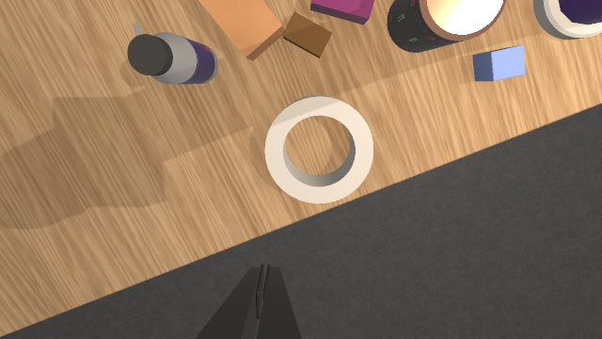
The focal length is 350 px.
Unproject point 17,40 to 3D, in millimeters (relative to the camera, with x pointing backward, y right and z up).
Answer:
(-395, -317, 144)

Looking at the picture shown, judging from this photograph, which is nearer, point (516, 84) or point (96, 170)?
point (516, 84)

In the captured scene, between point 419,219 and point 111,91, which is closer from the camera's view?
point 111,91

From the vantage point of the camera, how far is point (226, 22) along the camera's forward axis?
33.9 cm

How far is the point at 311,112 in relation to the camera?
0.360m

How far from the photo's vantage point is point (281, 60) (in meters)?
0.395

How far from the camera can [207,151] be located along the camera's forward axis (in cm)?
42.1

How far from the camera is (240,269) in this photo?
140.4cm

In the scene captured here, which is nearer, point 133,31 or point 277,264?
point 133,31

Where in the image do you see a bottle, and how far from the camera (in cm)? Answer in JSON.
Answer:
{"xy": [172, 58], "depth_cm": 28.0}

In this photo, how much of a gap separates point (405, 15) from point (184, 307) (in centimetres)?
145.3

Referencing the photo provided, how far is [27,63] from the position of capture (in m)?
0.401

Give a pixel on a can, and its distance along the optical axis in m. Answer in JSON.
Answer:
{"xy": [439, 22], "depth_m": 0.269}

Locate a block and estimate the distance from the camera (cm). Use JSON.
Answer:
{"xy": [307, 35], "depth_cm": 36.7}

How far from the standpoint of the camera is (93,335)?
1.490m

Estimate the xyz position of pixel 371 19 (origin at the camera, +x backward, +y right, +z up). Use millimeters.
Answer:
(-383, 76, 162)

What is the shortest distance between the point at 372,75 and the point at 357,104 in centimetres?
3.4

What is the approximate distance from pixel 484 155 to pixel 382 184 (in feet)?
3.358

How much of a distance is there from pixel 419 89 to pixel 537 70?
0.130 metres

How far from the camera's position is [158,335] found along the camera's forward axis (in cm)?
148.4
